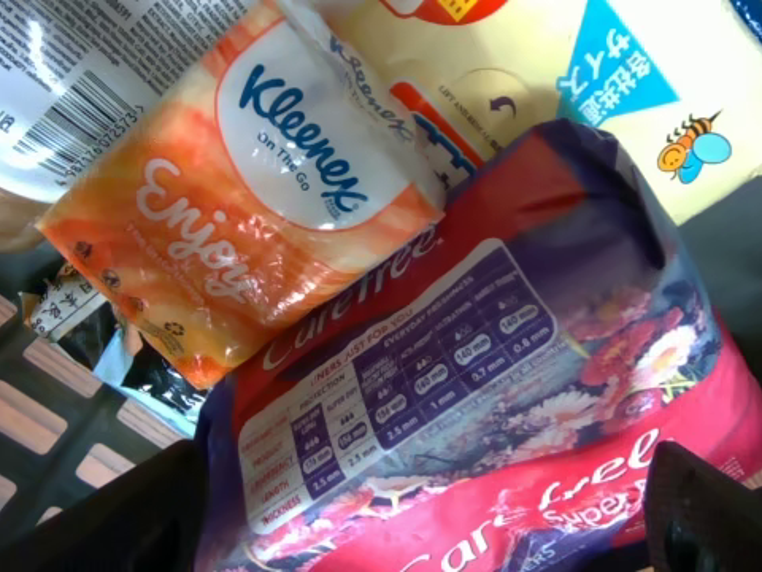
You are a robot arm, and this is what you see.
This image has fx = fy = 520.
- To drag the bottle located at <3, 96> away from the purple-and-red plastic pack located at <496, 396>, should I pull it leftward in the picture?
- yes
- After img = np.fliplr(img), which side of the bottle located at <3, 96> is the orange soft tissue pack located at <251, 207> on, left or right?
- left
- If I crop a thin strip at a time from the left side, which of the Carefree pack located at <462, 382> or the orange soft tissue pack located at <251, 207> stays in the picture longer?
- the Carefree pack
